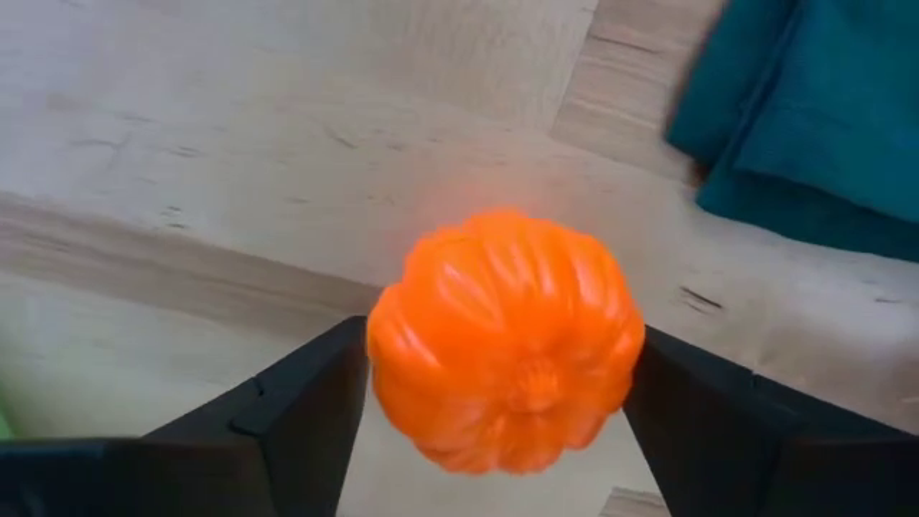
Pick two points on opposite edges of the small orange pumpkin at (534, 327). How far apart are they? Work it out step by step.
Actual span ≈ 4.9 cm
Endpoints: (381, 404), (625, 282)
Span in the image = √((625 - 381)² + (404 - 282)²) = 273 px
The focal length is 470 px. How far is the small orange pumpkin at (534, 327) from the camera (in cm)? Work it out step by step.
Depth = focal length × actual span / span in the image = 470 × 4.9 / 273 = 8.4 cm
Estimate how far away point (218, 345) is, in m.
0.114
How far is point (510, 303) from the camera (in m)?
0.079
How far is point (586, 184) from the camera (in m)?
0.107
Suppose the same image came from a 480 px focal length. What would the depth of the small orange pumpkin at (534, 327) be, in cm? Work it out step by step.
Depth = focal length × actual span / span in the image = 480 × 4.9 / 273 = 8.6 cm
